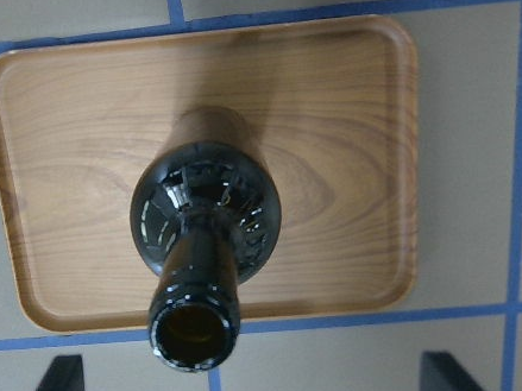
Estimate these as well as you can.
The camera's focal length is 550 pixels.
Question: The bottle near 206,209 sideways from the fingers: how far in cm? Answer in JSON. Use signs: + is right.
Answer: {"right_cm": -1.2}

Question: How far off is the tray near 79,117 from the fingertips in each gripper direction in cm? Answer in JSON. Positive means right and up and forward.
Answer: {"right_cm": -10.5, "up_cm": 7.0, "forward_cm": 25.1}

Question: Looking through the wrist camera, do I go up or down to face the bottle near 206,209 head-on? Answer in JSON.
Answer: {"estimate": "up"}

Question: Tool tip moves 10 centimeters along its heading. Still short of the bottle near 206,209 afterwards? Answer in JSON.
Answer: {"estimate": false}

